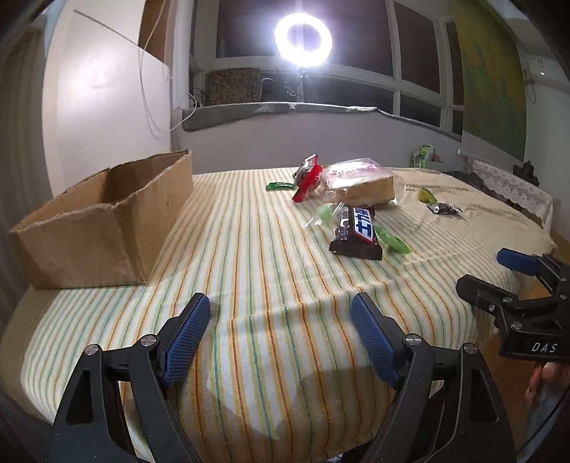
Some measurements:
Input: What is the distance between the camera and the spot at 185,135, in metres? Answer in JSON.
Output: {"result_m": 0.725}
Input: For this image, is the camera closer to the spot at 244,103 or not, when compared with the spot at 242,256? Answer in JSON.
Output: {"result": false}
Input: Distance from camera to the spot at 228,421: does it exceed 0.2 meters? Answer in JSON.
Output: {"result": false}
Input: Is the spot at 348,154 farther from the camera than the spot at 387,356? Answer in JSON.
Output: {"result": true}
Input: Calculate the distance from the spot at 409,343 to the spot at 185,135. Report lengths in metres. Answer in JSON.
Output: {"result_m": 0.890}
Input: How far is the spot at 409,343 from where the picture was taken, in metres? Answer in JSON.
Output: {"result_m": 0.065}
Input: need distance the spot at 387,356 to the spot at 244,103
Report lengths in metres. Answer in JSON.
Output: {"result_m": 0.867}
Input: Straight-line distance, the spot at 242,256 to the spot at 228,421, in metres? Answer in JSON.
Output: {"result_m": 0.117}
